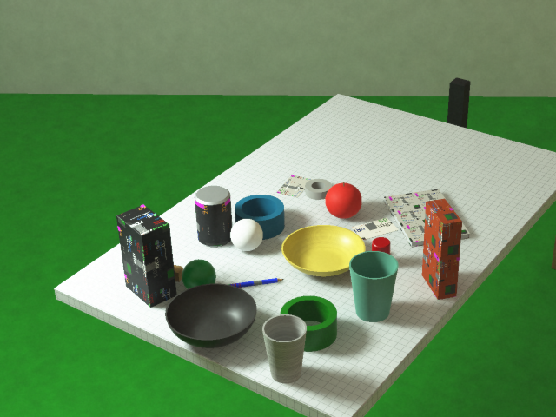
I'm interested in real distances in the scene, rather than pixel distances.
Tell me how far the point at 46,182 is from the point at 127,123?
0.583 m

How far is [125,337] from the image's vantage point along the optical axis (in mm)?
3343

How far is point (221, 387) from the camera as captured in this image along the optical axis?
3.124 m

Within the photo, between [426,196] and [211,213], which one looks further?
[426,196]

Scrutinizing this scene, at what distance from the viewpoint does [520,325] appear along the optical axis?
3334 mm

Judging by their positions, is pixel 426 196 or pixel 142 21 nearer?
pixel 426 196

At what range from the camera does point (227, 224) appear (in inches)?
82.09

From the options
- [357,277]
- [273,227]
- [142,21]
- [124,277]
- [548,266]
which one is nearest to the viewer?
[357,277]

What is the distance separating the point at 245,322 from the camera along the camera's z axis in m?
1.861

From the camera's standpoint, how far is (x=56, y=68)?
4888 mm

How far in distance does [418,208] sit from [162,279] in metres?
0.602

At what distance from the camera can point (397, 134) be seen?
8.214 feet

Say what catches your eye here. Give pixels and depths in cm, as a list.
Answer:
- cup [285,347]: 168.6 cm
- box [147,255]: 187.4 cm

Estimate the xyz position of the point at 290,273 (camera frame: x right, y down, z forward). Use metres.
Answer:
(0.025, 0.129, 2.017)

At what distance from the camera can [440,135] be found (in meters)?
2.493

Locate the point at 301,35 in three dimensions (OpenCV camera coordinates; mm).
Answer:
(107, -805, 4699)

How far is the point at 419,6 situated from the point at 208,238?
9.147ft

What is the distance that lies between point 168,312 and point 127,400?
132.5cm
